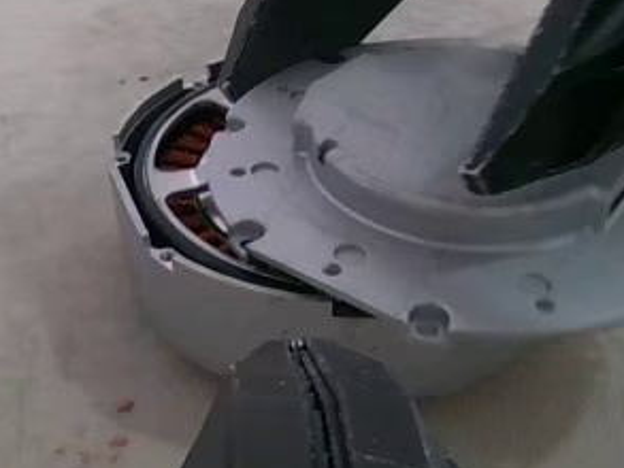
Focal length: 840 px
Report the point-to-point distance between the surface at x=175, y=54 and the surface at x=99, y=60. (in inches) Number only. Answer: 1.0
Report the point-to-point distance between the surface at x=5, y=3 and the surface at x=420, y=252. (in inches) Number only. Answer: 9.3
Report the point-to-point distance between the surface at x=318, y=218 and the surface at x=569, y=275. (in inches) Number only. Answer: 1.5
how far away is the surface at x=175, y=54 from the camera in this shot
(in inches) Number only. Answer: 10.6
In this picture, how far from the camera is the surface at x=318, y=218? (in inches) Number only. Answer: 5.4
Say the depth of the surface at x=550, y=400. (in inches) Number only. Answer: 6.1
What depth would a depth sensor at the camera report for the surface at x=5, y=3? (in inches) Number only. Answer: 12.1
Is it the surface at x=569, y=275 or the surface at x=99, y=60 that's closer to the camera? Answer: surface at x=569, y=275
